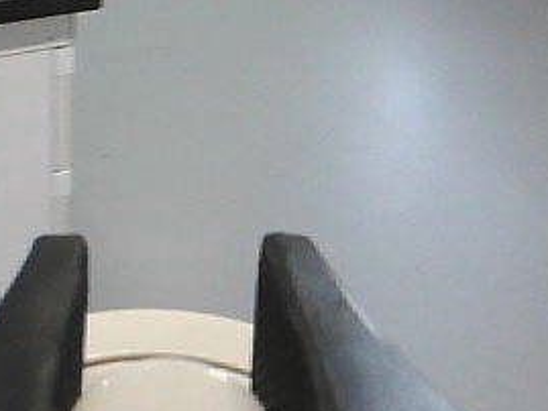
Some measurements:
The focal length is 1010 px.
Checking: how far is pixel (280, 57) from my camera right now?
2.63 metres
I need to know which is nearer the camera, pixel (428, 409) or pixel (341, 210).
pixel (428, 409)
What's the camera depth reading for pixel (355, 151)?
2.26 metres
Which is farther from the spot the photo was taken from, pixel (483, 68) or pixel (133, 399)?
pixel (483, 68)
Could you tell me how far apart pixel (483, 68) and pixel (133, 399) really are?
2.69 metres
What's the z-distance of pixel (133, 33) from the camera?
2.69 metres
